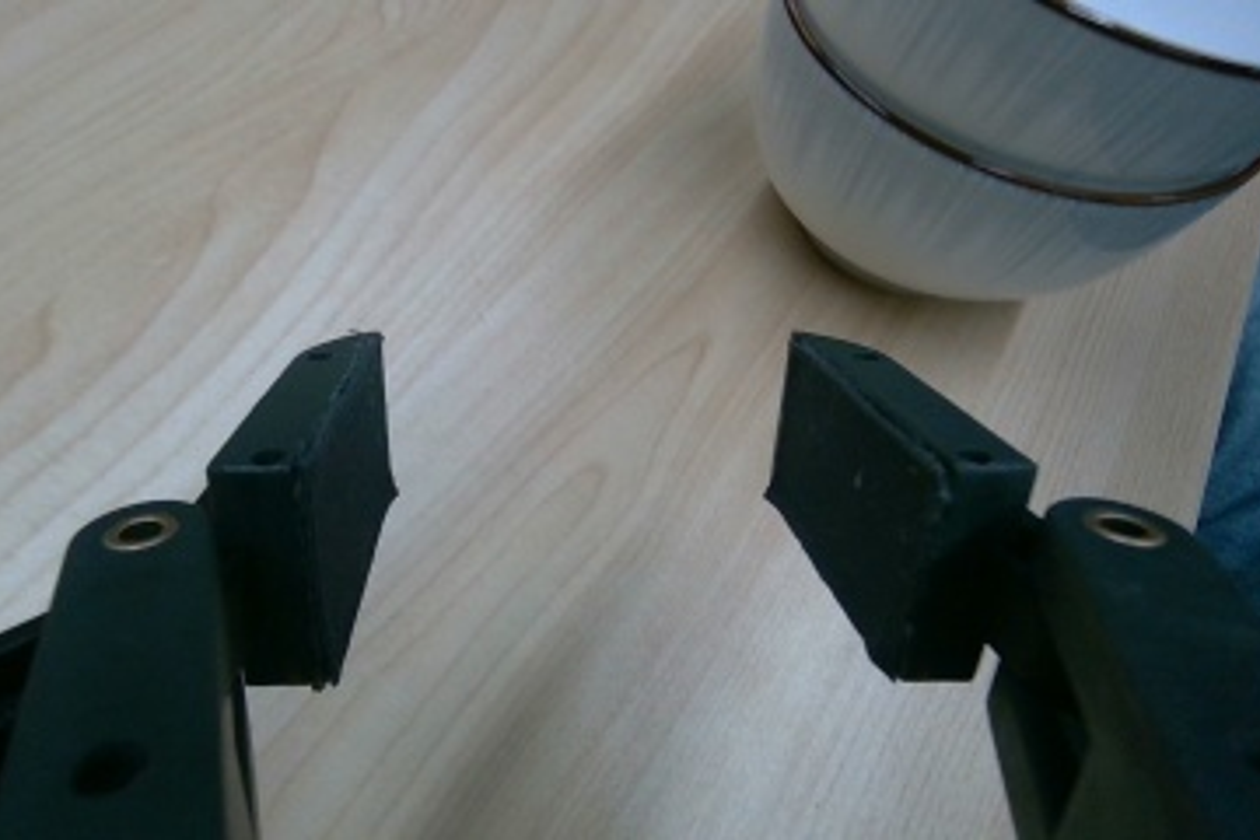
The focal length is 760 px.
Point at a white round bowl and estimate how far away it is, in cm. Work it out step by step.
Pixel: (953, 232)
Opposite edges: (758, 110), (1128, 258)
Size in pixels = √((1128 − 758)² + (258 − 110)²) = 399 px
Actual size ≈ 9.0 cm
Distance = focal length × actual size / size in pixels = 760 × 9.0 / 399 = 17.1 cm
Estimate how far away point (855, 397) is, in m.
0.091
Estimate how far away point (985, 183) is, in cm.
15.4
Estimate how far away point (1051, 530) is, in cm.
7.1
